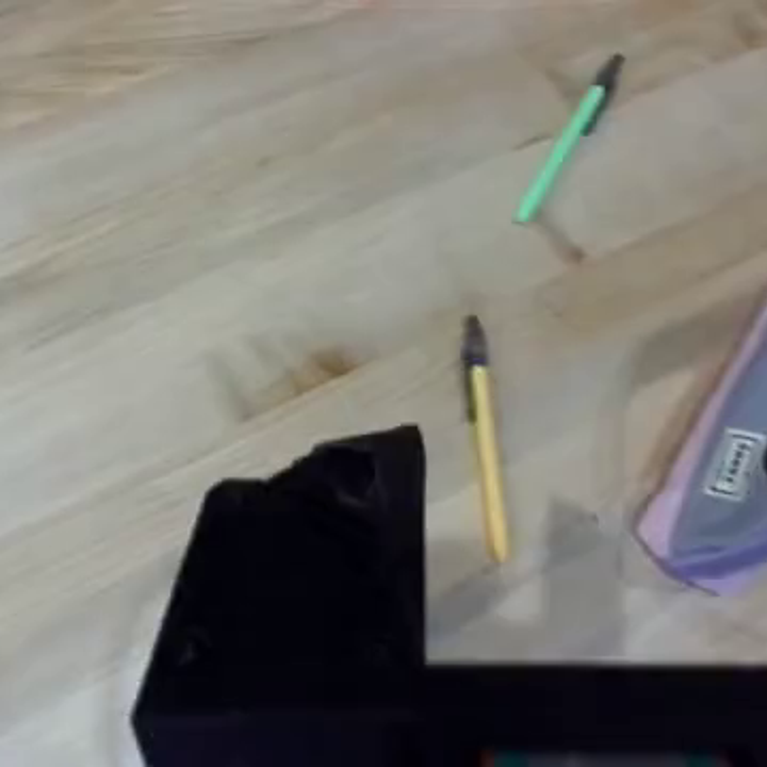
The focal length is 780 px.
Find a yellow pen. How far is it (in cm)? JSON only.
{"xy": [476, 339], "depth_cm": 46.4}
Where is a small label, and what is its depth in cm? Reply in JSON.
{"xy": [740, 446], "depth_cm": 41.6}
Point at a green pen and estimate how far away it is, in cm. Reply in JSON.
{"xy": [599, 94], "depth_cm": 51.6}
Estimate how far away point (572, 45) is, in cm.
53.4
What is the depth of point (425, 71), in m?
0.52
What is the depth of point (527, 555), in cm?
44.4
